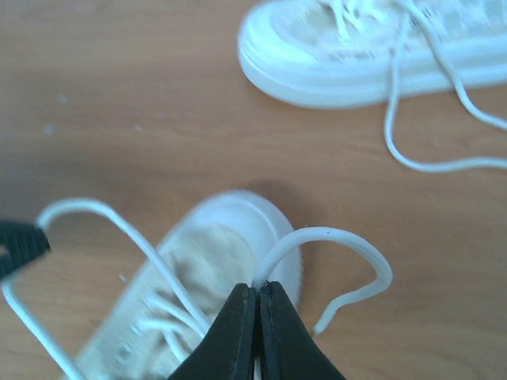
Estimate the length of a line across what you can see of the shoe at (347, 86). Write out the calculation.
Real span ≈ 19.3 cm
Endpoints: (256, 86), (489, 86)
Span in the image = 489 - 256 = 233 px
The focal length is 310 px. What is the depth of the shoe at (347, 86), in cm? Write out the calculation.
Depth = focal length · real span / span in the image = 310 · 19.3 / 233 = 25.7 cm
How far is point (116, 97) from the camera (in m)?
0.319
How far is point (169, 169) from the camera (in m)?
0.275
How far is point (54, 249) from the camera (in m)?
0.263
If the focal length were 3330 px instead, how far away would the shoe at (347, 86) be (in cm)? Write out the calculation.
Depth = focal length · real span / span in the image = 3330 · 19.3 / 233 = 275.8 cm
